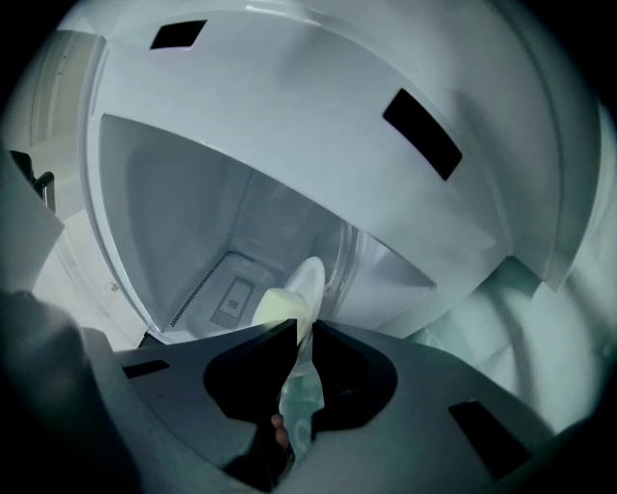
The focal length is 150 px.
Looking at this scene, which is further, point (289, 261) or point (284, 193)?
point (289, 261)

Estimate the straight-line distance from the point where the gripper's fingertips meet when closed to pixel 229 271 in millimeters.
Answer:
309

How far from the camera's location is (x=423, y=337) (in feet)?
0.250

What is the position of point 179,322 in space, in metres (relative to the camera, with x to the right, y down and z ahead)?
(-0.224, 0.136, 0.188)

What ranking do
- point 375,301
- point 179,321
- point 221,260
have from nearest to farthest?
1. point 375,301
2. point 179,321
3. point 221,260

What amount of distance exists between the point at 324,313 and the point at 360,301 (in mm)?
45

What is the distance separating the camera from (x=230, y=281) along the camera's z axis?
335mm

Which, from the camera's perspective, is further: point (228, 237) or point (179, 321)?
point (228, 237)

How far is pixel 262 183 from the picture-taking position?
281 mm

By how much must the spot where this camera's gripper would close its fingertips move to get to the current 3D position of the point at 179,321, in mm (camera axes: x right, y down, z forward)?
(-217, 81, 82)

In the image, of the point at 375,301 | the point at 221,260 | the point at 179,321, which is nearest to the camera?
the point at 375,301

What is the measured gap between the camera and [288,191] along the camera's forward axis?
288 mm

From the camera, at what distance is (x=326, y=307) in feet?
0.436

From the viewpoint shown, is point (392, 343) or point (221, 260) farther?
point (221, 260)

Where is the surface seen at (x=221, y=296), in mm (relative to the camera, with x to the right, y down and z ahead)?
(-197, 117, 294)

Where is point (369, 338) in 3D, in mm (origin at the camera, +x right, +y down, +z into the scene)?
(35, 53, 71)

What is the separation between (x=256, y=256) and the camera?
391 mm

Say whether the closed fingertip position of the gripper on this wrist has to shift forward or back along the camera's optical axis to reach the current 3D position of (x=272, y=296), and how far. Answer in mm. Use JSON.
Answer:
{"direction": "forward", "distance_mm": 39}

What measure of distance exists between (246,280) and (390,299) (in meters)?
0.363

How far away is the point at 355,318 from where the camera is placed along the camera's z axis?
0.328 feet

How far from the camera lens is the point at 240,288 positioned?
13.45 inches

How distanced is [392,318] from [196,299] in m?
0.327

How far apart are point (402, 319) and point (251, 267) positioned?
1.235 ft

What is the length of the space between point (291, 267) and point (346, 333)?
0.975 feet

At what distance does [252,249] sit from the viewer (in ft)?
1.246

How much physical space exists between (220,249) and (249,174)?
19.0 centimetres

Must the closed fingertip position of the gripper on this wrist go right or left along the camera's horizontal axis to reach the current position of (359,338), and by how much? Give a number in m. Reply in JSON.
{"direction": "right", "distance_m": 0.036}
